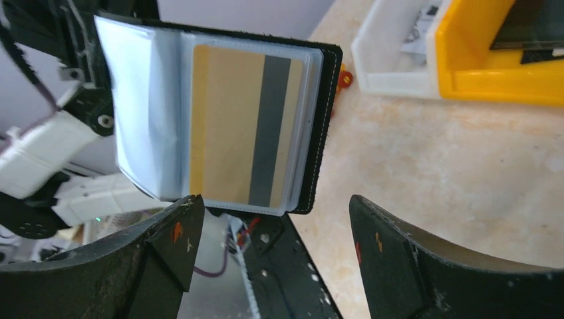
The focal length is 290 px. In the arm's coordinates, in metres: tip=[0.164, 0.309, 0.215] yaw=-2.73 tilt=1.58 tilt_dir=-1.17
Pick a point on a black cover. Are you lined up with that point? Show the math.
Black cover: at (332, 51)
Where the gripper would land if lowered straight down: (448, 285)
Offset right in the image: about 0.060 m, ignoring height (the point only appears left of the landing spot because of the viewpoint)
Offset up in the image: about 0.055 m
Image right, in the arm's axes = (cos(yaw), sin(yaw)) = (cos(-2.73), sin(-2.73)) = (-0.916, -0.400)
Image up, in the arm's axes = (-sin(yaw), cos(yaw)) = (0.400, -0.916)
Move = offset right * image right + offset up * image up = 0.060 * (-0.916, -0.400) + 0.055 * (0.400, -0.916) = (-0.033, -0.074) m
New position = tip + move = (0.164, 0.309) + (-0.033, -0.074) = (0.131, 0.235) m
Length of the move = sqrt((-0.033)^2 + (-0.074)^2) = 0.081 m
Lined up (within 0.02 m)? 0.081 >= 0.02, so no
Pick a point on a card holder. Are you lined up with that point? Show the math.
Card holder: at (224, 119)
Where the gripper would land if lowered straight down: (448, 285)
Offset right in the image: about 0.001 m
Offset up in the image: about 0.037 m
Image right, in the arm's axes = (cos(yaw), sin(yaw)) = (cos(-2.73), sin(-2.73)) = (-0.916, -0.400)
Image up, in the arm's axes = (-sin(yaw), cos(yaw)) = (0.400, -0.916)
Move = offset right * image right + offset up * image up = 0.001 * (-0.916, -0.400) + 0.037 * (0.400, -0.916) = (0.014, -0.034) m
New position = tip + move = (0.164, 0.309) + (0.014, -0.034) = (0.178, 0.275) m
Length of the move = sqrt(0.014^2 + (-0.034)^2) = 0.037 m
Lined up (within 0.02 m)? 0.037 >= 0.02, so no
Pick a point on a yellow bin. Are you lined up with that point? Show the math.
Yellow bin: at (482, 74)
Where the gripper would land if lowered straight down: (448, 285)
Offset right in the image: about 0.113 m
Offset up in the image: about 0.144 m
Image right, in the arm's axes = (cos(yaw), sin(yaw)) = (cos(-2.73), sin(-2.73)) = (-0.916, -0.400)
Image up, in the arm's axes = (-sin(yaw), cos(yaw)) = (0.400, -0.916)
Move = offset right * image right + offset up * image up = 0.113 * (-0.916, -0.400) + 0.144 * (0.400, -0.916) = (-0.046, -0.177) m
New position = tip + move = (0.164, 0.309) + (-0.046, -0.177) = (0.118, 0.132) m
Length of the move = sqrt((-0.046)^2 + (-0.177)^2) = 0.183 m
Lined up (within 0.02 m)? 0.183 >= 0.02, so no
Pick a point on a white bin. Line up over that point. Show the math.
White bin: at (390, 74)
Where the gripper would land if lowered straight down: (448, 285)
Offset right in the image: about 0.043 m, ignoring height (the point only appears left of the landing spot because of the viewpoint)
Offset up in the image: about 0.224 m
Image right, in the arm's axes = (cos(yaw), sin(yaw)) = (cos(-2.73), sin(-2.73)) = (-0.916, -0.400)
Image up, in the arm's axes = (-sin(yaw), cos(yaw)) = (0.400, -0.916)
Move = offset right * image right + offset up * image up = 0.043 * (-0.916, -0.400) + 0.224 * (0.400, -0.916) = (0.050, -0.222) m
New position = tip + move = (0.164, 0.309) + (0.050, -0.222) = (0.214, 0.087) m
Length of the move = sqrt(0.050^2 + (-0.222)^2) = 0.228 m
Lined up already (within 0.02 m)? 0.228 >= 0.02, so no
